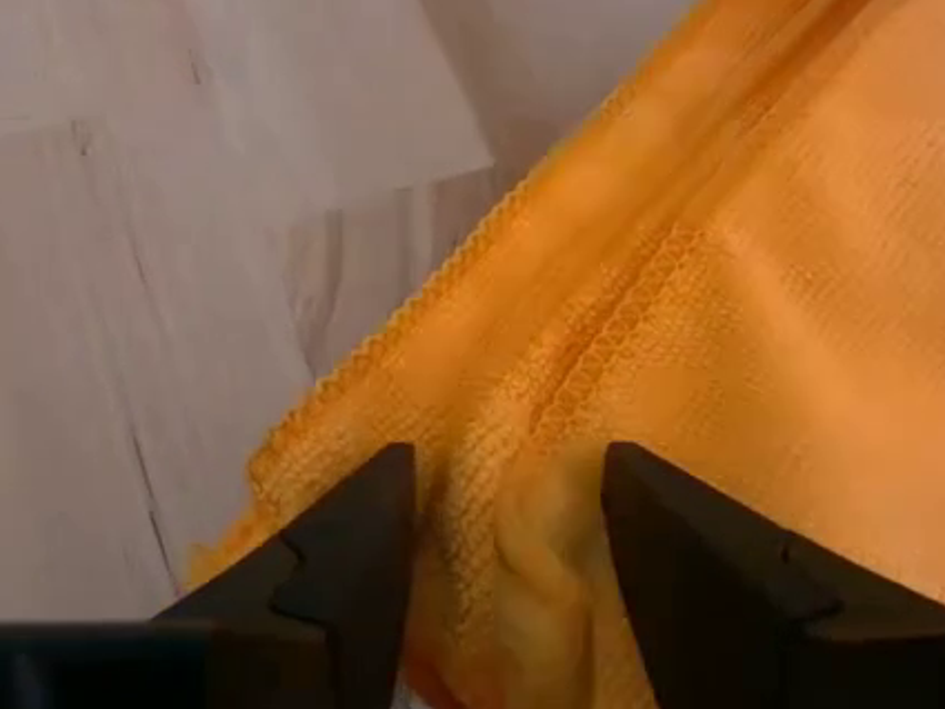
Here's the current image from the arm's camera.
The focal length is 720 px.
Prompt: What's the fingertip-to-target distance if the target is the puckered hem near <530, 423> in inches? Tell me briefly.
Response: About 0.3in.

